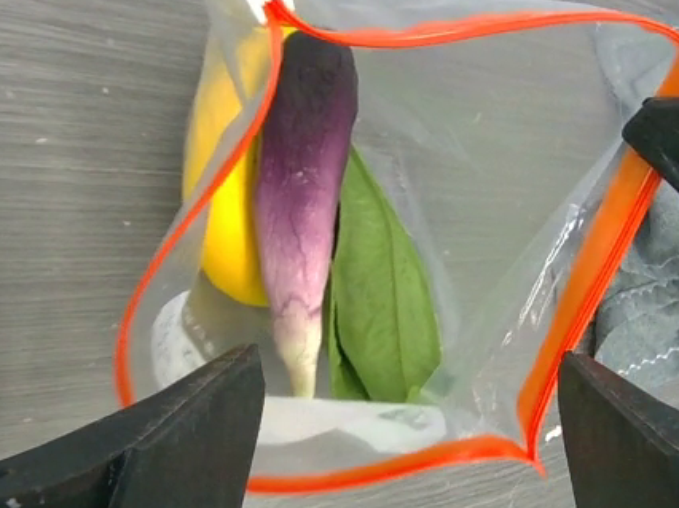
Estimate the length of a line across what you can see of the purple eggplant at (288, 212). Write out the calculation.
Physical size: about 3.5 cm
Edges: (254, 207), (335, 219)
Size in pixels = sqrt((335 - 254)^2 + (219 - 207)^2) = 82 px
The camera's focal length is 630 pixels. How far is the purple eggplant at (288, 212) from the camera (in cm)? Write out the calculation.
Depth = focal length * physical size / size in pixels = 630 * 3.5 / 82 = 26.9 cm
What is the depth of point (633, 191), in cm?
17.6
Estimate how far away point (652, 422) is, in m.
0.097
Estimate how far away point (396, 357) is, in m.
0.310
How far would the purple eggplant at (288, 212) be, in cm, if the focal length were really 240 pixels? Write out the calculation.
Depth = focal length * physical size / size in pixels = 240 * 3.5 / 82 = 10.2 cm
